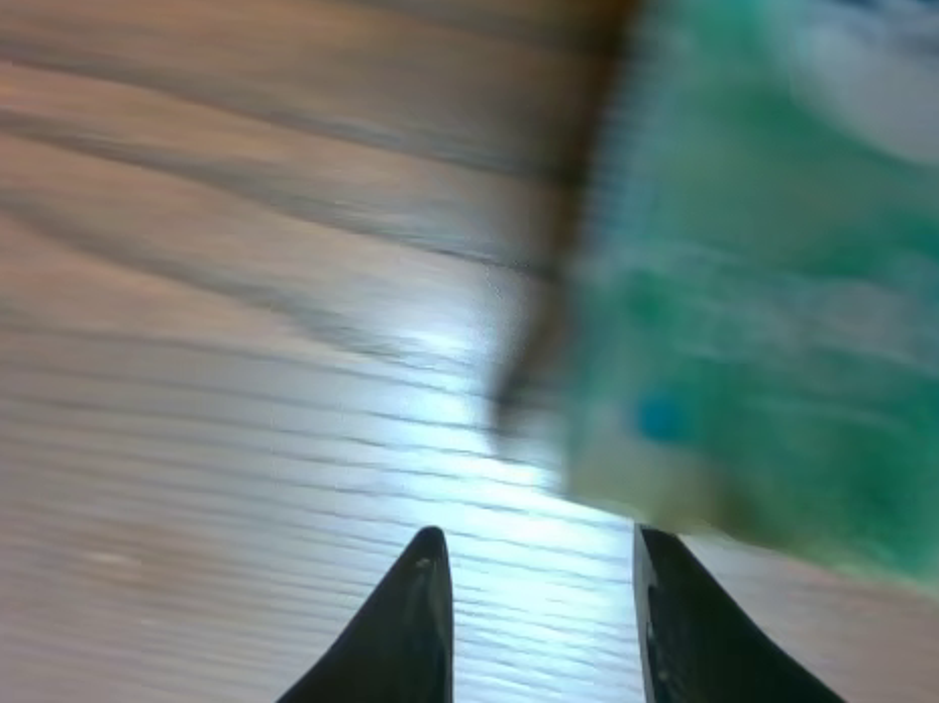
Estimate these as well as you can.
Horizontal alignment with the mint-green pouch requires moving which way, left or right?
Right.

how much further forward from the gripper tips to the mint-green pouch
I need it in inches.
About 0.3 inches.

vertical offset, wrist-cam image, gripper line to the mint-green pouch
I need it in inches.
Up 2.2 inches.

